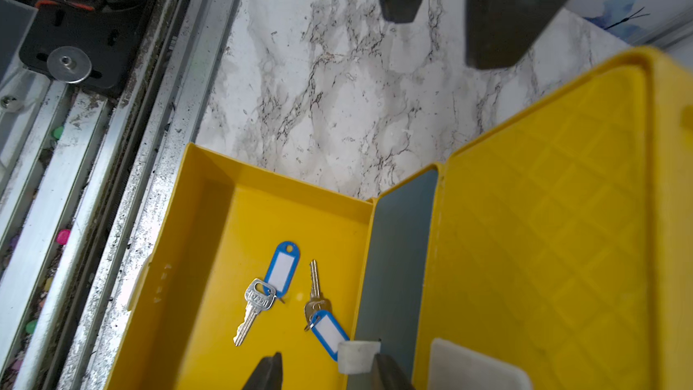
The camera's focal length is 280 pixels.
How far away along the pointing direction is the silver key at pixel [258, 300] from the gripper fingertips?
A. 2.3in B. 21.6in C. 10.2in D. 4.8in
D.
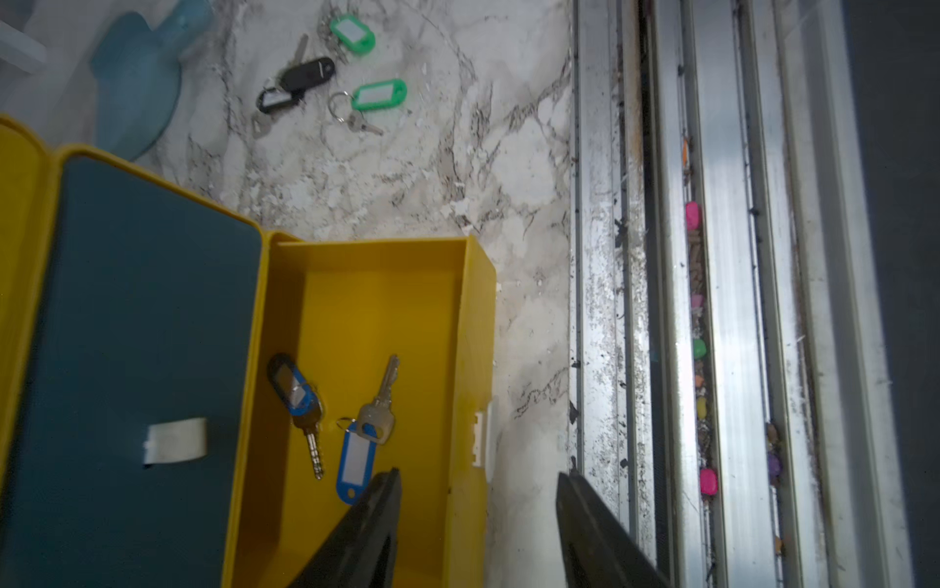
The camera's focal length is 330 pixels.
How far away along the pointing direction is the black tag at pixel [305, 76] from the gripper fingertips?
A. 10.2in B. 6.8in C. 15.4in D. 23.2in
A.
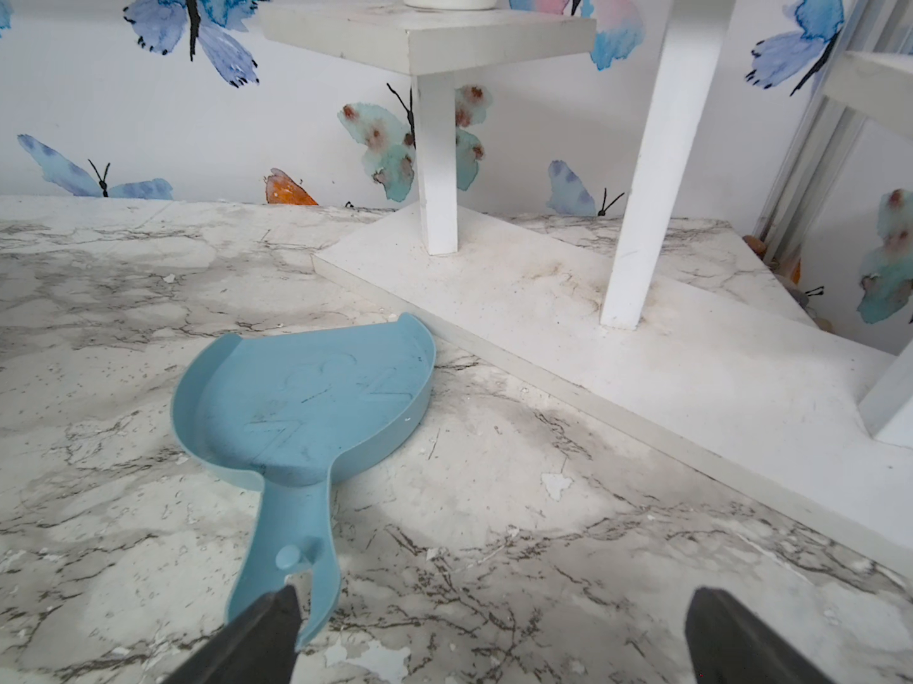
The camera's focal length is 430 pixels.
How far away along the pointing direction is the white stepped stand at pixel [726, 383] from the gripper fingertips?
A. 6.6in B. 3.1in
A.
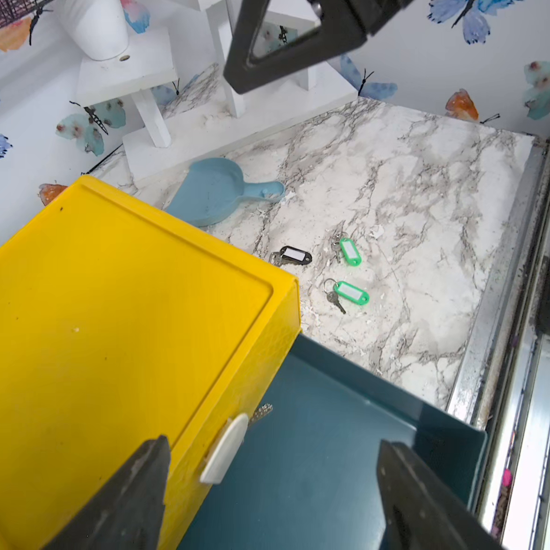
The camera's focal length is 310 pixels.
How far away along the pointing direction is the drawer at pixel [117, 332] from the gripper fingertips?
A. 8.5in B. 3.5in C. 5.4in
B.
